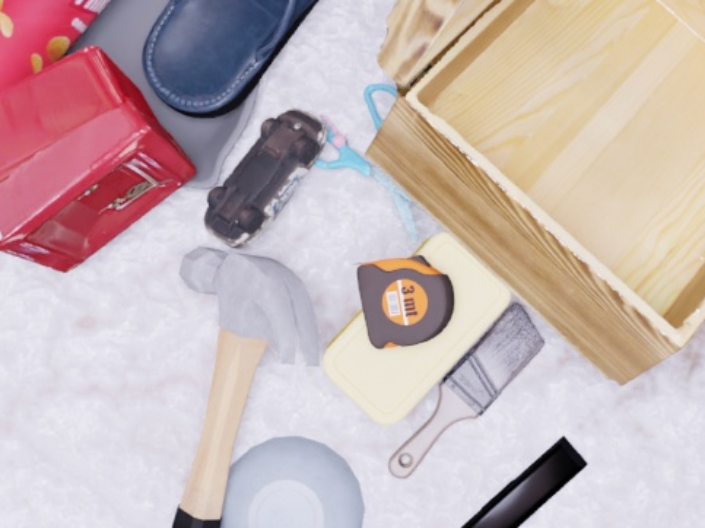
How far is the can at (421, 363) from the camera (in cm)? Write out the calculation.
Opposite edges: (345, 394), (479, 260)
Actual span ≈ 13.1 cm
Span in pixels = sqrt((479 - 345)^2 + (394 - 260)^2) = 190 px
Focal length ≈ 1340 px
Distance = focal length * actual span / span in pixels = 1340 * 13.1 / 190 = 92.4 cm
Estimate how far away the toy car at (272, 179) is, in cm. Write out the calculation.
Opposite edges: (312, 114), (216, 238)
Actual span ≈ 11.3 cm
Span in pixels = sqrt((312 - 216)^2 + (238 - 114)^2) = 157 px
Distance = focal length * actual span / span in pixels = 1340 * 11.3 / 157 = 96.4 cm
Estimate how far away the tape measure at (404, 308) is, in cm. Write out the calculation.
Opposite edges: (360, 299), (453, 299)
Actual span ≈ 6.0 cm
Span in pixels = 453 - 360 = 93 px
Distance = focal length * actual span / span in pixels = 1340 * 6.0 / 93 = 86.5 cm
